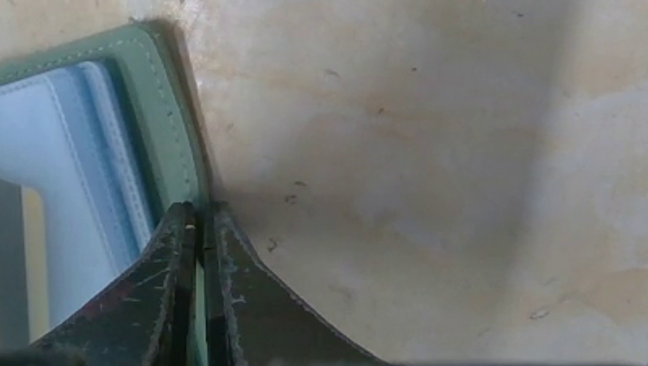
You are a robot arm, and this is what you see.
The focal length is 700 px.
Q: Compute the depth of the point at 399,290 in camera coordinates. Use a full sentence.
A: The z-distance from the camera to the point at 399,290 is 0.142 m.
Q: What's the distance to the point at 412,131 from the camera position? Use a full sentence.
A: The range from the camera to the point at 412,131 is 0.131 m.
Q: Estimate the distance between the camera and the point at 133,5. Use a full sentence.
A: The point at 133,5 sits 0.143 m from the camera.
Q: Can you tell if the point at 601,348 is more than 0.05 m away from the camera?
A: Yes
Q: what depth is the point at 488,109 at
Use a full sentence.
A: The point at 488,109 has a depth from the camera of 0.126 m.
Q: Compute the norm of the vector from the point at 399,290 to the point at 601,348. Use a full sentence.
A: Going straight from the point at 399,290 to the point at 601,348 covers 0.036 m.
